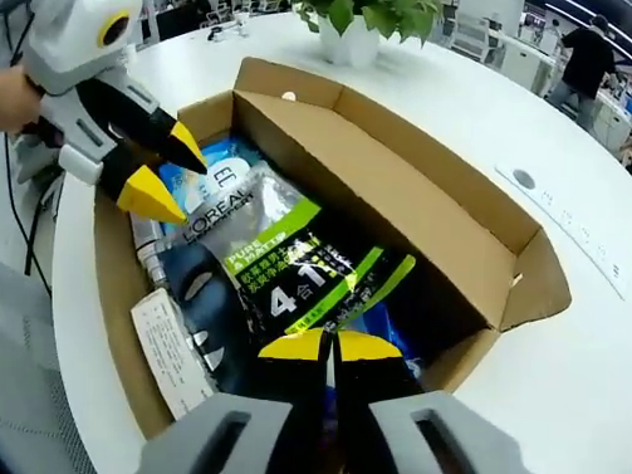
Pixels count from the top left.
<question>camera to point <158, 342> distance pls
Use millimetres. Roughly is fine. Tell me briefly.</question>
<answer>The range from the camera to point <158, 342> is 116 mm.</answer>
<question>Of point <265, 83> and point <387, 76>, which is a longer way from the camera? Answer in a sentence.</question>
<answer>In terms of distance to the camera, between point <265, 83> and point <387, 76> the larger belongs to point <387, 76>.</answer>
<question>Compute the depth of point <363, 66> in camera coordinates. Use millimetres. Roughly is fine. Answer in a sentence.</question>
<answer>From where the picture was taken, point <363, 66> is about 507 mm away.</answer>
